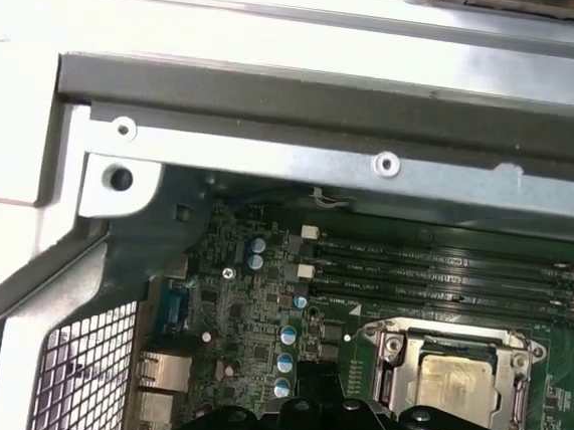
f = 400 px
- I'm trying to tell which is farther from the camera, the spot at pixel (137, 332) or the spot at pixel (307, 393).
[a] the spot at pixel (307, 393) [b] the spot at pixel (137, 332)
- [b] the spot at pixel (137, 332)
- Distance of the spot at pixel (548, 165) from the lens?
[a] 7.4 cm [b] 10.4 cm [c] 5.3 cm [d] 3.7 cm
- [a] 7.4 cm
- Depth check: which is nearer the camera, the spot at pixel (525, 68) or the spot at pixel (325, 270)?
[a] the spot at pixel (325, 270) [b] the spot at pixel (525, 68)
- [a] the spot at pixel (325, 270)
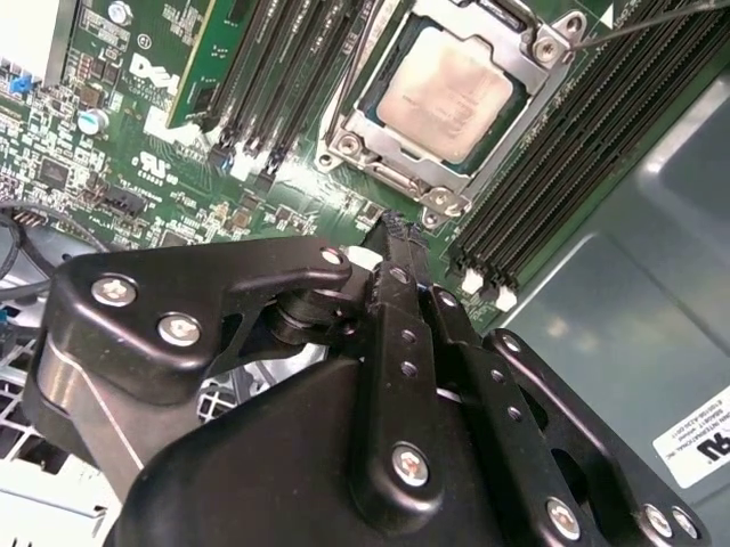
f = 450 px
- I'm trying to tell which is farther from the camera, the spot at pixel (281, 459) or the spot at pixel (73, 185).
[a] the spot at pixel (281, 459) [b] the spot at pixel (73, 185)
- [b] the spot at pixel (73, 185)
- Distance of the spot at pixel (614, 125) from the lens?
[a] 9.2 cm [b] 18.6 cm [c] 4.6 cm [d] 37.3 cm
- [b] 18.6 cm
- Depth check: which is nearer the camera, the spot at pixel (609, 121) or the spot at pixel (19, 275)?
[a] the spot at pixel (19, 275) [b] the spot at pixel (609, 121)
- [b] the spot at pixel (609, 121)
